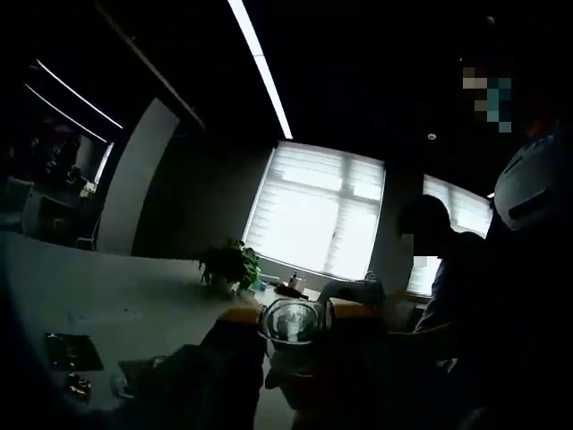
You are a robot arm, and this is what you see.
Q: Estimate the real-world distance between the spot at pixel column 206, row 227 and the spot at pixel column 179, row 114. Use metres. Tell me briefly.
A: Close to 1.98 metres.
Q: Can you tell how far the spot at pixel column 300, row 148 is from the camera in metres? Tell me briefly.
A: Estimated at 2.84 metres.
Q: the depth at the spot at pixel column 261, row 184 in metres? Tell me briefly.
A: Roughly 2.75 metres.
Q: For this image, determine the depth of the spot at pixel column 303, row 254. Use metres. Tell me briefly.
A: Somewhere near 2.48 metres.
